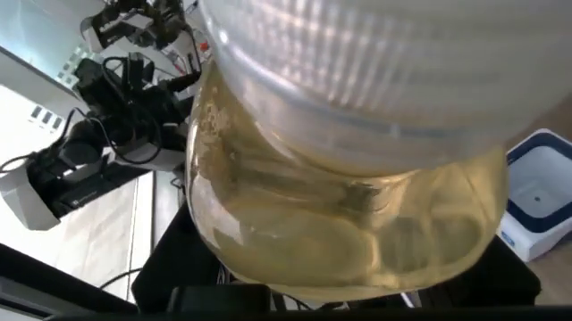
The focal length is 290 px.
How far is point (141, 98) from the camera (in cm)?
54.0
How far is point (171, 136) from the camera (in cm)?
56.1
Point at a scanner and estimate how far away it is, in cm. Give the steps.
Position in the image: (536, 191)
Edge pixels: (534, 131), (534, 258)
Apparent size = 258 − 131 = 127 px
Actual size ≈ 14.0 cm
Distance from the camera = focal length × actual size / apparent size = 290 × 14.0 / 127 = 32.0 cm
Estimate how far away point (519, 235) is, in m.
0.297
